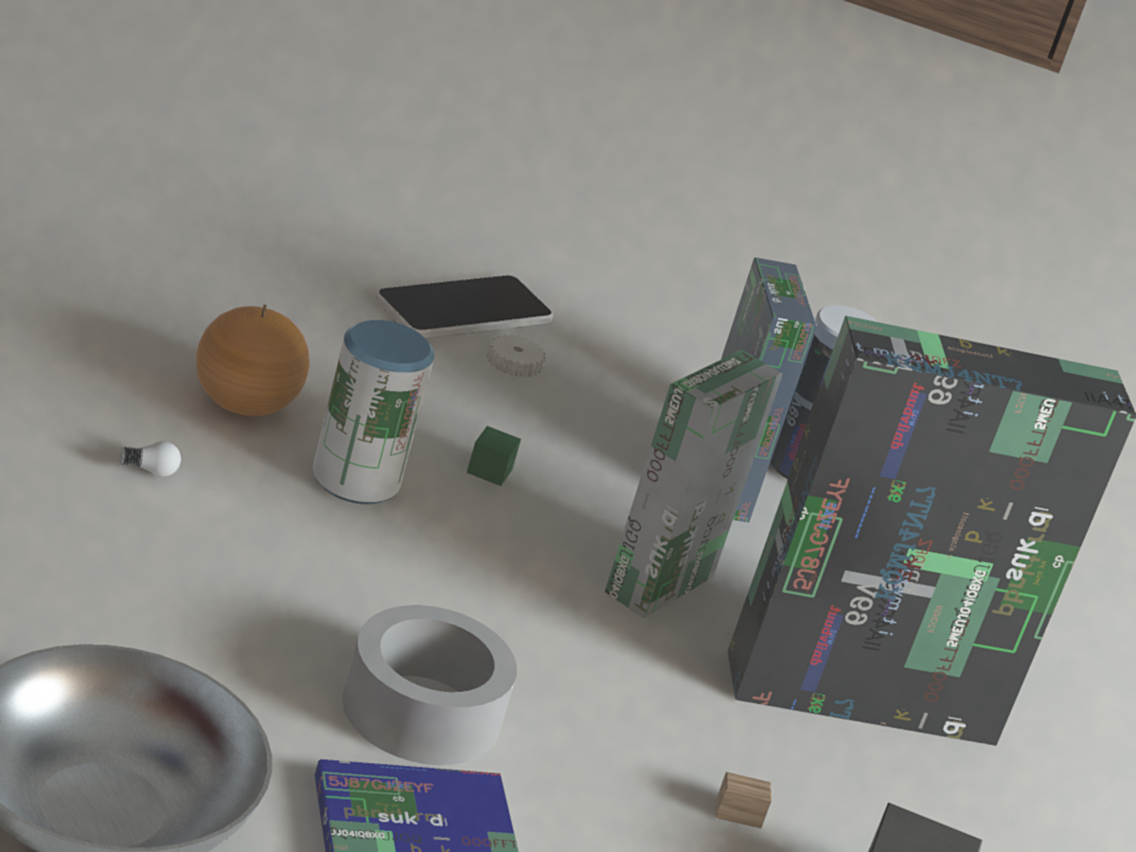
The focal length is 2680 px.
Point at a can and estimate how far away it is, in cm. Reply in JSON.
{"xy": [372, 411], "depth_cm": 190.2}
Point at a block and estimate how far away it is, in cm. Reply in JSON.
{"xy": [743, 800], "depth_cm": 173.5}
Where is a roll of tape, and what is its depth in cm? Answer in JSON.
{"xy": [421, 710], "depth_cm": 169.4}
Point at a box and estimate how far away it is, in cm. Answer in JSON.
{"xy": [927, 531], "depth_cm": 179.0}
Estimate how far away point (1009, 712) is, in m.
1.875
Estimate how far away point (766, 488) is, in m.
2.110
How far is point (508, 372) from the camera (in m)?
2.159
